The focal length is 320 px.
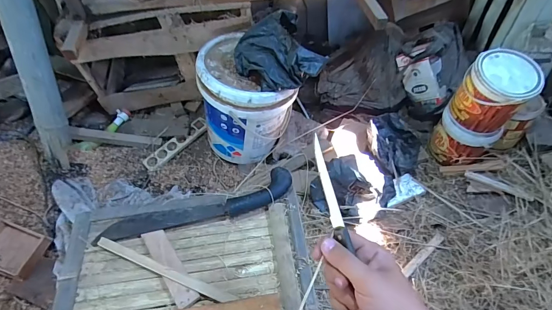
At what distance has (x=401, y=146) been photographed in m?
1.09

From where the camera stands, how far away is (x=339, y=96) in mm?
1295

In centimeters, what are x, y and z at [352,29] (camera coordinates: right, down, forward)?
(37.5, -61.0, 160.7)

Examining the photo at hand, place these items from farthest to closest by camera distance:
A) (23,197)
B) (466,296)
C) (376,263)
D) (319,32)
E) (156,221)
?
1. (319,32)
2. (23,197)
3. (466,296)
4. (156,221)
5. (376,263)

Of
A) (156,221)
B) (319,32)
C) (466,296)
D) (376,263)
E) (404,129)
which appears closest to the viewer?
(376,263)

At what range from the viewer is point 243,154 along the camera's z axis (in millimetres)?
1097

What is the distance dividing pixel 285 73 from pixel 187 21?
15.27 inches

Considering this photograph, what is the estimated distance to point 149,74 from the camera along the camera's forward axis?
1362 mm

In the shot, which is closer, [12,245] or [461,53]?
[12,245]

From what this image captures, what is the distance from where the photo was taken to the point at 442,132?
1.09 m

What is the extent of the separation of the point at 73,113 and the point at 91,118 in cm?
7.3

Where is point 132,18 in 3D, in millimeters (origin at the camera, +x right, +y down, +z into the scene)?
(-449, -428, 1041)

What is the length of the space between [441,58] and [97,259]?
1243 mm

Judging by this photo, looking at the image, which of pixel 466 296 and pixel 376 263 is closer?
pixel 376 263

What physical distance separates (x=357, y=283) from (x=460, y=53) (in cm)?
126.1

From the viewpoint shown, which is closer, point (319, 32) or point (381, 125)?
point (381, 125)

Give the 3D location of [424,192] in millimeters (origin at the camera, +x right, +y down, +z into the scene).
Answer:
(484, 124, 1034)

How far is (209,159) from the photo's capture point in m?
1.18

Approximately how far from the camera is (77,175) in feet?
3.34

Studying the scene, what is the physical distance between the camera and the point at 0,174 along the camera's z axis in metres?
0.97

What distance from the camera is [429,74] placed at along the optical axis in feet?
3.88

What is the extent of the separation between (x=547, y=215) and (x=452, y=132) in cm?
35.0

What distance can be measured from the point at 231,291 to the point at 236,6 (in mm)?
857
